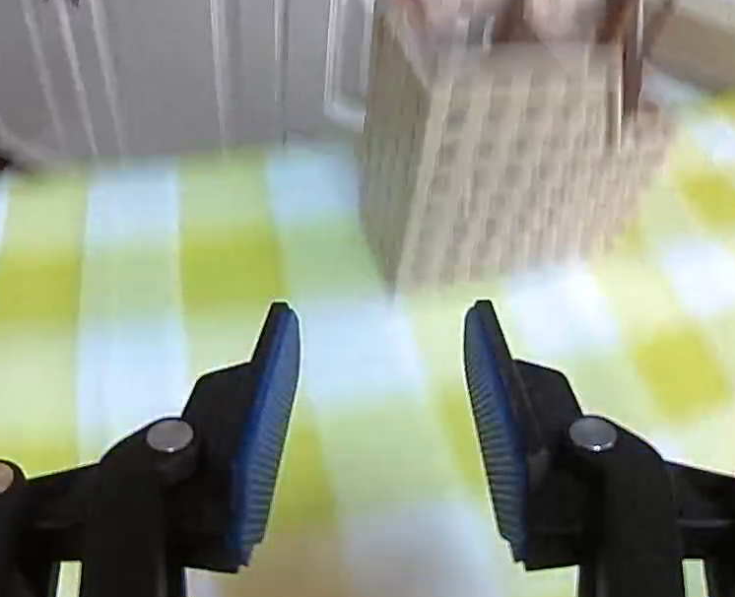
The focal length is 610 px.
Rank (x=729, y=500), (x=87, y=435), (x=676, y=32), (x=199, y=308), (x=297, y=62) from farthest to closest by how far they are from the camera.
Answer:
(x=297, y=62)
(x=676, y=32)
(x=199, y=308)
(x=87, y=435)
(x=729, y=500)

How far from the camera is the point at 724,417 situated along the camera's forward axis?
0.947ft

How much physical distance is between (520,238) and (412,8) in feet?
0.415

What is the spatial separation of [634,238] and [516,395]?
30.6cm

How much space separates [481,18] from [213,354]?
0.686 ft

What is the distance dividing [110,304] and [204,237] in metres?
0.066

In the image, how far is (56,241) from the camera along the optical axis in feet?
1.043

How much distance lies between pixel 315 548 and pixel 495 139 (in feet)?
0.608

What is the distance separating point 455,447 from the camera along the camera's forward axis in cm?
27.5

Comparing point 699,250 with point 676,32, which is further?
point 676,32

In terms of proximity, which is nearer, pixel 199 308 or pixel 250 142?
pixel 199 308

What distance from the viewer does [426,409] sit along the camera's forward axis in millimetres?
285

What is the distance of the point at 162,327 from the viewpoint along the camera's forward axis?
0.971ft

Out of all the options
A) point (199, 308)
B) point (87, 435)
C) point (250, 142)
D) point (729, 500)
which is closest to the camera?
point (729, 500)

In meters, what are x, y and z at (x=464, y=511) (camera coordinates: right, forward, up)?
(0.042, 0.257, -0.096)

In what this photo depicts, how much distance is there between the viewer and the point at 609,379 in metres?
0.300

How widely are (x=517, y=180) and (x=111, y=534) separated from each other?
9.10 inches

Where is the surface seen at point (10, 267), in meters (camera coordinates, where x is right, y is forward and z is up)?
(-0.203, 0.304, 0.009)

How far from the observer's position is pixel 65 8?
29.49 inches

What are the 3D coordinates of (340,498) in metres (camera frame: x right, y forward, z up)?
(-0.012, 0.257, -0.089)

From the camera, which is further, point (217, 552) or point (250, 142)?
point (250, 142)

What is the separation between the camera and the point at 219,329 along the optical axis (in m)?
0.300

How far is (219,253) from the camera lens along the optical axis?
1.069ft
